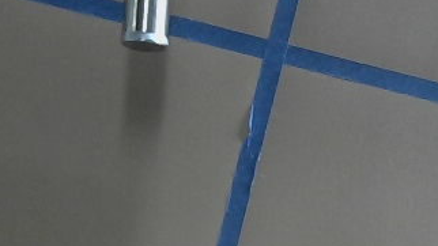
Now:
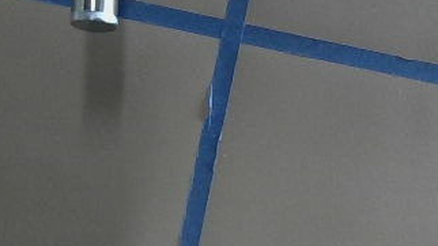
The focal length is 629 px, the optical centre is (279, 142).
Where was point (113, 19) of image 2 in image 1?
[164, 40]
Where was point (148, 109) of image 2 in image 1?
[188, 127]
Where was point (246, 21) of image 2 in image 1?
[290, 42]
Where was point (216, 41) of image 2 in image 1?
[259, 61]
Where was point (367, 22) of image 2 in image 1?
[412, 48]
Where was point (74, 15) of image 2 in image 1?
[125, 35]
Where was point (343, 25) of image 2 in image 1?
[387, 49]
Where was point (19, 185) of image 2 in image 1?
[55, 198]
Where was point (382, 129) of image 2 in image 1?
[422, 156]
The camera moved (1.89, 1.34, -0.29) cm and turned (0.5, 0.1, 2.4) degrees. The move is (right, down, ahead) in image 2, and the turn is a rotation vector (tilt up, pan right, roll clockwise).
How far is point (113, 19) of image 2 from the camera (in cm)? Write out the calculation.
Match in image 1: (164, 40)
Lens distortion: small
Without the rotation = (164, 40) rotated by (-0.5, -0.1, -2.4) degrees = (159, 51)
Parallax in x = 159 − 113 = 46 px
Pixels from centre = 159 − 279 = -120 px
Depth = (focal length × move right − pixels from centre × move ahead) / parallax = (629 × 1.89 − (-120) × (-0.29)) / 46 = (1188.81 − 34.8) / 46 = 1154.01 / 46 = 25.1 cm
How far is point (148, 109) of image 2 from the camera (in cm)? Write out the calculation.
Match in image 1: (188, 127)
Lens distortion: small
Without the rotation = (188, 127) rotated by (-0.5, -0.1, -2.4) degrees = (186, 136)
Parallax in x = 186 − 148 = 38 px
Pixels from centre = 186 − 279 = -93 px
Depth = (focal length × move right − pixels from centre × move ahead) / parallax = (629 × 1.89 − (-93) × (-0.29)) / 38 = (1188.81 − 26.97) / 38 = 1161.84 / 38 = 30.6 cm
